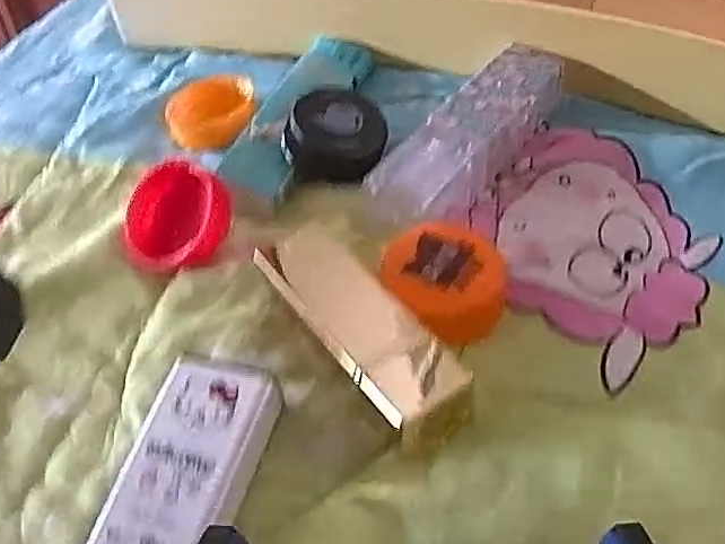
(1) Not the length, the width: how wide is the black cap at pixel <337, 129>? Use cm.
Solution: roughly 3.1 cm
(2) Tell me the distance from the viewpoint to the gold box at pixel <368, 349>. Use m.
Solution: 0.141 m, roughly.
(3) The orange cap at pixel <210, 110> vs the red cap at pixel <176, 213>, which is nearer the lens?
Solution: The red cap, it seems.
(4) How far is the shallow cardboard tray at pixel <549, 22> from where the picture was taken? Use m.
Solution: Close to 0.196 m.
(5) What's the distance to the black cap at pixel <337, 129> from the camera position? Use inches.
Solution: 7.4 in, roughly.
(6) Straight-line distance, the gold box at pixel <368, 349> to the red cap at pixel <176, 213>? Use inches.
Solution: Estimated: 3.2 in.
